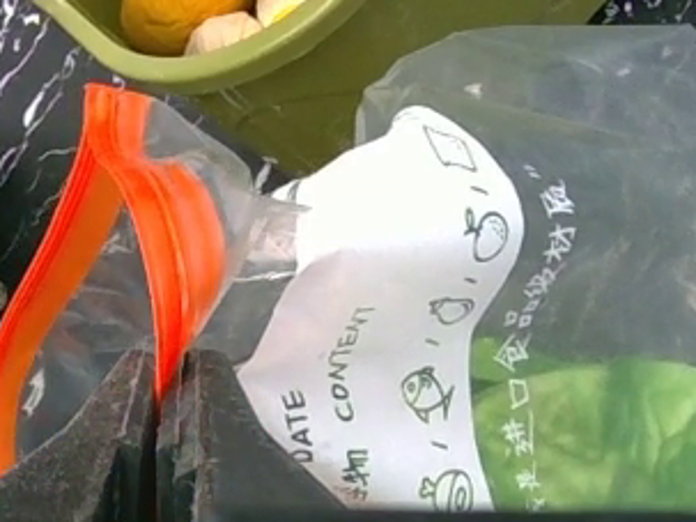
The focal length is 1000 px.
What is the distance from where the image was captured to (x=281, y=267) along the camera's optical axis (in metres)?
0.149

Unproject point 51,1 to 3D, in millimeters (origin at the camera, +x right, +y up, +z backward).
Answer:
(-116, 101, -377)

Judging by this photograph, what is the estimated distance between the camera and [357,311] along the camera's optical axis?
15.8cm

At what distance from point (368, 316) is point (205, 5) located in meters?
0.361

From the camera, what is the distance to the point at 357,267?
0.515ft

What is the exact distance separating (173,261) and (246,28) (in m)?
0.362

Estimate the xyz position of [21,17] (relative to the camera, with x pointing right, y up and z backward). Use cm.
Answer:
(-22.7, 16.9, -66.8)

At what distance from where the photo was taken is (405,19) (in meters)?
0.346

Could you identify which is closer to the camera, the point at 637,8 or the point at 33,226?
the point at 637,8

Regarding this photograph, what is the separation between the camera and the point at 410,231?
6.43 inches

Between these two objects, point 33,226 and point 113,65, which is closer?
point 113,65

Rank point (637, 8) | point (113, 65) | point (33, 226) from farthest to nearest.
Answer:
point (33, 226), point (637, 8), point (113, 65)

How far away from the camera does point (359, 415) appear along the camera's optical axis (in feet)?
0.524

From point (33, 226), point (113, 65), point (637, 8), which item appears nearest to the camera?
point (113, 65)

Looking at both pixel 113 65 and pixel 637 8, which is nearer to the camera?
pixel 113 65

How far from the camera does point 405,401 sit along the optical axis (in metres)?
0.165

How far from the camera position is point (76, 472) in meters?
0.094

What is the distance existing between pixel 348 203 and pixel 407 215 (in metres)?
0.010

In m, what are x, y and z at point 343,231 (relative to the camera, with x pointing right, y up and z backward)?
(-0.001, 0.005, -0.158)

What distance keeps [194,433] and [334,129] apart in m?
0.273

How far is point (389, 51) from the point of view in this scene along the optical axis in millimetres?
353

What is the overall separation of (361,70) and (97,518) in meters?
0.283

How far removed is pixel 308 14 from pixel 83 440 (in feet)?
0.749
